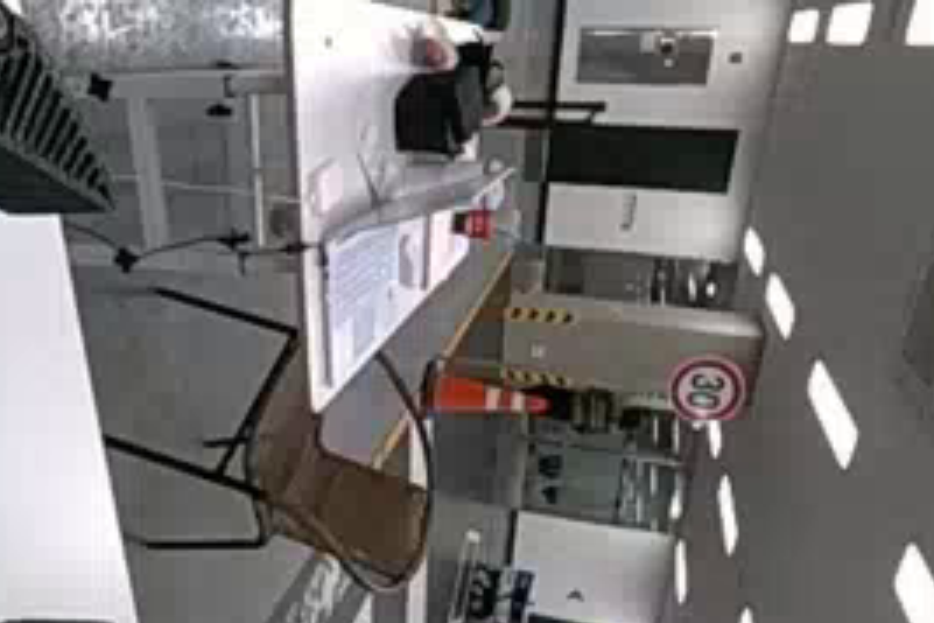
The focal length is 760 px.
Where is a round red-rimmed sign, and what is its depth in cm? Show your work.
Pixel: (708, 386)
Edge pixels: (669, 390), (746, 390)
Span in the image = 746 - 669 = 77 px
Physical span ~ 45.8 cm
Distance = focal length * physical span / span in the image = 760 * 45.8 / 77 = 452.1 cm
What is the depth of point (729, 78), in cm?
846.7
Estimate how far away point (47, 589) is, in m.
0.55
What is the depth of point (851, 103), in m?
5.64
